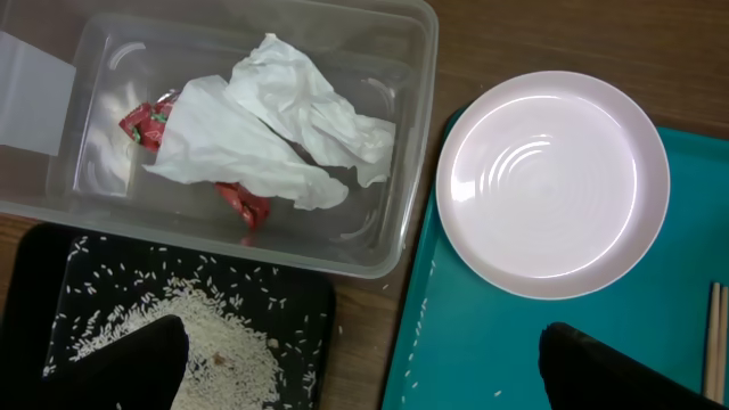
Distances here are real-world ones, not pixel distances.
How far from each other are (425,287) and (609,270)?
0.154 metres

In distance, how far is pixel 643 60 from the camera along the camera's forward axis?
0.335 metres

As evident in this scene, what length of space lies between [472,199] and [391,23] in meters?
0.157

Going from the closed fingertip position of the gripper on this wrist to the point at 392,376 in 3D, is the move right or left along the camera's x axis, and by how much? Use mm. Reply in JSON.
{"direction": "right", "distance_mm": 24}

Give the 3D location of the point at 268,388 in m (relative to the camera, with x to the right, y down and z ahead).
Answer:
(-0.086, 0.161, 0.325)

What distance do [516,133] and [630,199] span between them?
0.110 metres

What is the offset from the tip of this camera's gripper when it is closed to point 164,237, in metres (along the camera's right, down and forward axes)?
(-0.149, -0.010, 0.179)

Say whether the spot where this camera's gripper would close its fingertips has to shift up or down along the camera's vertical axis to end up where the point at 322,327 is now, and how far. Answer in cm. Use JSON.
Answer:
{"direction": "down", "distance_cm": 7.3}

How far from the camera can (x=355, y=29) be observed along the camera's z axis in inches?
10.98

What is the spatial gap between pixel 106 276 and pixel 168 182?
0.336ft

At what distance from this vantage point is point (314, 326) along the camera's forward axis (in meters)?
0.327

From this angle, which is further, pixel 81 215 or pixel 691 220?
pixel 691 220

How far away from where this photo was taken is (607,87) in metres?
0.300

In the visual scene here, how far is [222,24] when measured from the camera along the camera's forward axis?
33.2 cm

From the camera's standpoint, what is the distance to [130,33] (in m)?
0.346

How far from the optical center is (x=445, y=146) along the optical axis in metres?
0.307

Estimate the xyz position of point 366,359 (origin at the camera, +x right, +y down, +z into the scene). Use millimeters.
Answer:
(0, 136, 328)

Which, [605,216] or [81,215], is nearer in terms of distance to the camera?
[81,215]

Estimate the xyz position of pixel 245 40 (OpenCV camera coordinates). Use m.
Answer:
(-0.111, -0.153, 0.340)

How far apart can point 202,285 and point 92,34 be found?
0.255m

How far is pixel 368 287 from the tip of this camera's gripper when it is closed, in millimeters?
240

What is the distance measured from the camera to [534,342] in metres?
0.320

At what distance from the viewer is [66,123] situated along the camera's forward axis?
12.84 inches

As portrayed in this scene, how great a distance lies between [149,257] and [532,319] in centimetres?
34.8
